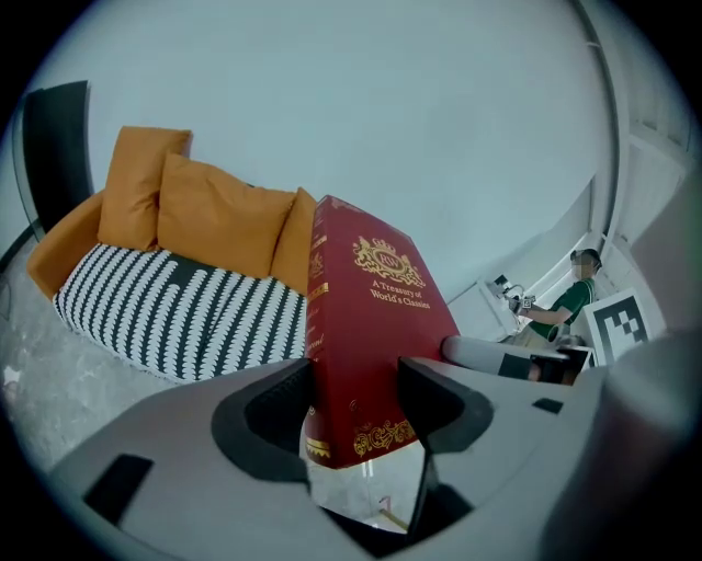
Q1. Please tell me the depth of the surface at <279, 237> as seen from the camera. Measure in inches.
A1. Looks like 23.1 inches.

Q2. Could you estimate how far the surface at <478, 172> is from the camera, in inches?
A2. That's 24.2 inches.

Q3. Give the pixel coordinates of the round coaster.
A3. There isn't a round coaster in this view.

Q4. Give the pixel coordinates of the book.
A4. <369, 330>

